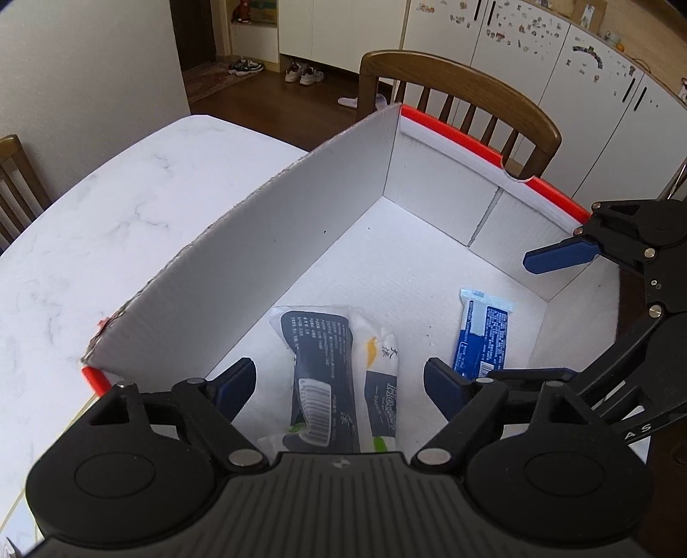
The barcode at (316, 394) has a width of 1.4 cm.
The distance between the lens and the barcode at (316, 394) is 15.0 cm.
From the lens, the cardboard box at (402, 212) is about 30.8 cm away.
